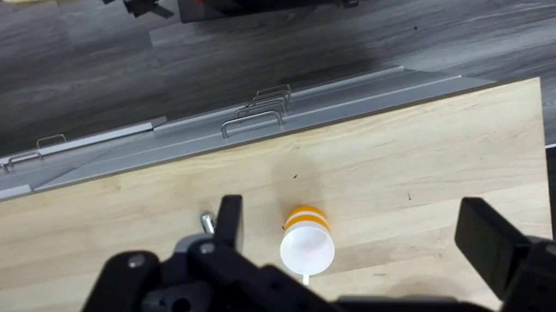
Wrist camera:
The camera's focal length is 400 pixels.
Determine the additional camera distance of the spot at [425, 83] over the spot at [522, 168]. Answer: 16.3 cm
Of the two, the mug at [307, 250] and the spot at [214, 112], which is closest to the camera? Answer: the mug at [307, 250]
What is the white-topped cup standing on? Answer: A light wooden surface
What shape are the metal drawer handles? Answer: They are thin bars bent into a squared U shape.
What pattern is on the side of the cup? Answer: Orange and white stripes
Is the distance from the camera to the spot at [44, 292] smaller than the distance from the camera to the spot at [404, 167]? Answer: no
